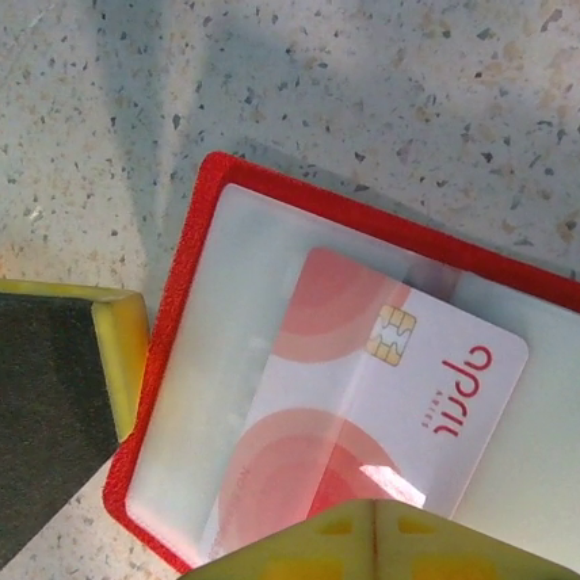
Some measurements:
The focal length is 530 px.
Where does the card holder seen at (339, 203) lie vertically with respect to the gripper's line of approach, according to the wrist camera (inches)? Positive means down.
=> -1.8
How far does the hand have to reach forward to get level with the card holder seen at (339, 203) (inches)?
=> 2.1
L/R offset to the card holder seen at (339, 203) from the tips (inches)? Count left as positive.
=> 0.3
